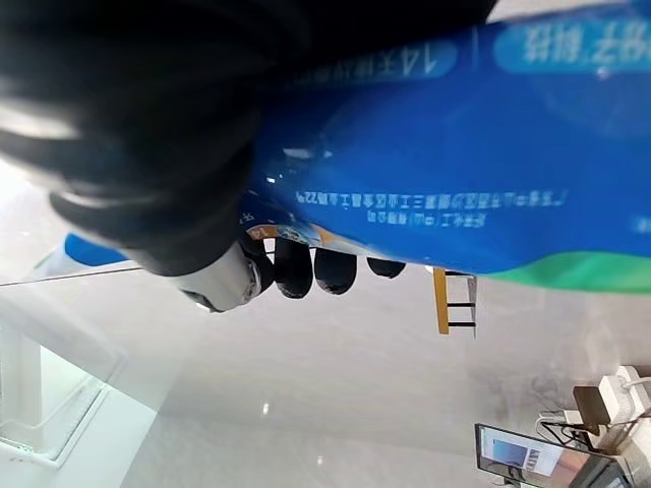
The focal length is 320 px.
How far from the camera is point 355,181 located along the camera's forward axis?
0.088 m

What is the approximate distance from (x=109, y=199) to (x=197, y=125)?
0.024 m

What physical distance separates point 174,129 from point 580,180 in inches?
3.27

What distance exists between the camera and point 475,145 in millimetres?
73

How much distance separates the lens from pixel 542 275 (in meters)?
0.079

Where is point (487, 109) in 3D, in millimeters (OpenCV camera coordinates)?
(37, -32, 68)

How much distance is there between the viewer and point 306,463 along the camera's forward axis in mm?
1044

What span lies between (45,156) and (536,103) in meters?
0.096

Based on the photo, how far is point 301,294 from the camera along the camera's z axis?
5.59 inches

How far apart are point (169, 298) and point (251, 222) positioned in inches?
28.19

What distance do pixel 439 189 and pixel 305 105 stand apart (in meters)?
0.041

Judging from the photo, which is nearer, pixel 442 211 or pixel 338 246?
pixel 442 211

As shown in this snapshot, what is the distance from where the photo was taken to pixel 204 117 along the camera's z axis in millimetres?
65

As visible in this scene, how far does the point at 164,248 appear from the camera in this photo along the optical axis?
0.273ft

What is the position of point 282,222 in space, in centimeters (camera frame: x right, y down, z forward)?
(-1.0, -1.3, 11.3)

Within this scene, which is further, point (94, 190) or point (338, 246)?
point (338, 246)

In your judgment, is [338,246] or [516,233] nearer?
[516,233]

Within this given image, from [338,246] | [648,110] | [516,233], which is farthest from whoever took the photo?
[338,246]

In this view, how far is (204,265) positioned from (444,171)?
0.070 meters

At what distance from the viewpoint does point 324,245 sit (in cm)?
11.2

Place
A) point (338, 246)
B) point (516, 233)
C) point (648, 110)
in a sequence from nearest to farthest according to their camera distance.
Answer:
point (648, 110), point (516, 233), point (338, 246)

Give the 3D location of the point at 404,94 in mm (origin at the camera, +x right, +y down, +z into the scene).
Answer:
(22, -38, 75)

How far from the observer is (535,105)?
0.212 feet
